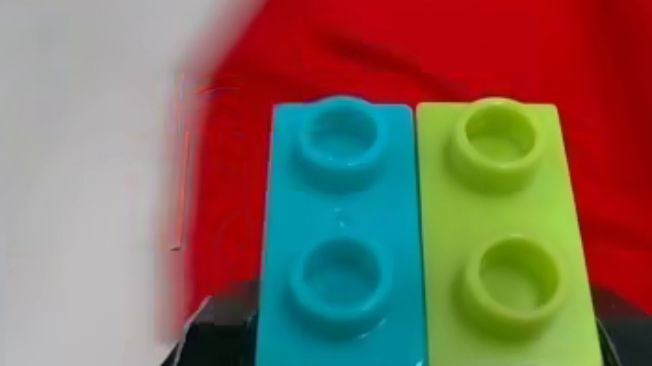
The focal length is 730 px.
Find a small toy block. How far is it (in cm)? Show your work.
Position in the image: (344, 340)
Opposite edges: (264, 251), (420, 251)
Span in pixels = 420 - 264 = 156 px
Real span: about 1.6 cm
Distance from the camera = focal length * real span / span in pixels = 730 * 1.6 / 156 = 7.5 cm
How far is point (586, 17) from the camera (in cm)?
29.1
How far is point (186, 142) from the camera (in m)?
0.255
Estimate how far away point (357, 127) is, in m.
0.082
